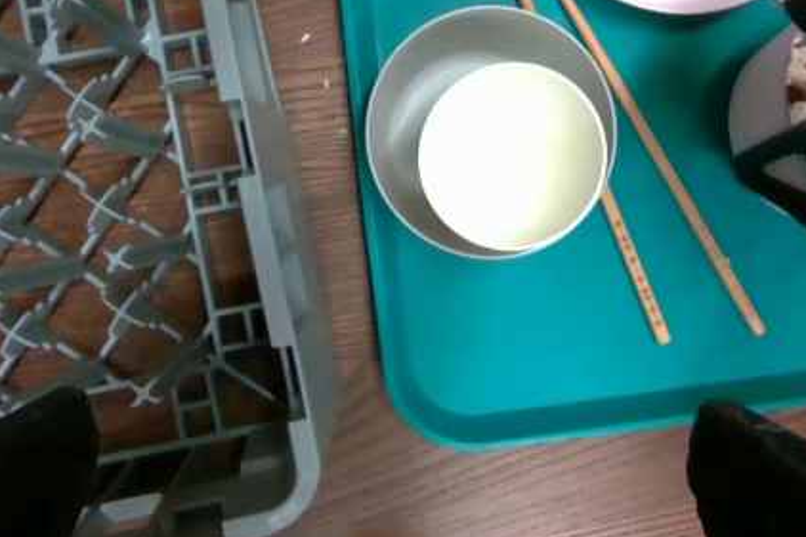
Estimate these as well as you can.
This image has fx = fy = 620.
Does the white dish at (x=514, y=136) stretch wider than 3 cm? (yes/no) Yes
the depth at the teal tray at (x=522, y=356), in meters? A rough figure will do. 0.34 m
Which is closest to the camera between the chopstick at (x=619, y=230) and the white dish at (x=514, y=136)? The white dish
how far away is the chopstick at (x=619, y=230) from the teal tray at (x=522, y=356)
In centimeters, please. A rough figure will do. 9 cm
